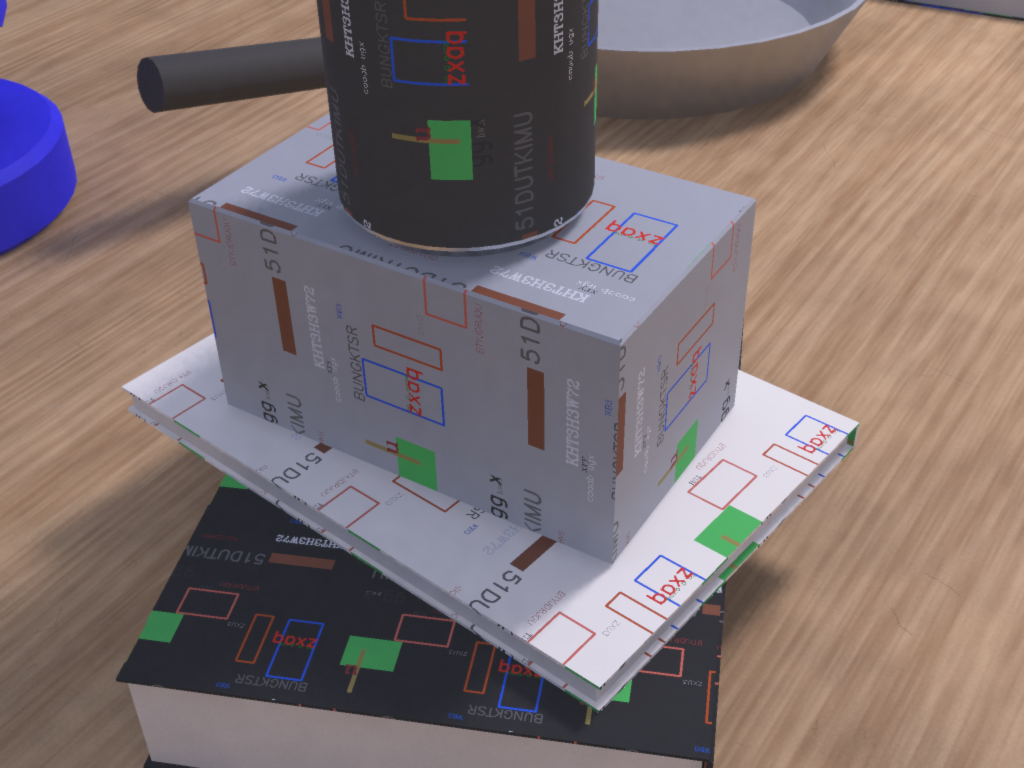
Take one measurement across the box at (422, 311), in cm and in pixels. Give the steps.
Physical size ≈ 15.4 cm
Edge pixels: (198, 252), (735, 394)
Apparent size = sqrt((735 - 198)^2 + (394 - 252)^2) = 555 px
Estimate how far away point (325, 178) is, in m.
0.349
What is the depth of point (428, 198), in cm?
30.2
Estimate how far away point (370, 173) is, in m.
0.306
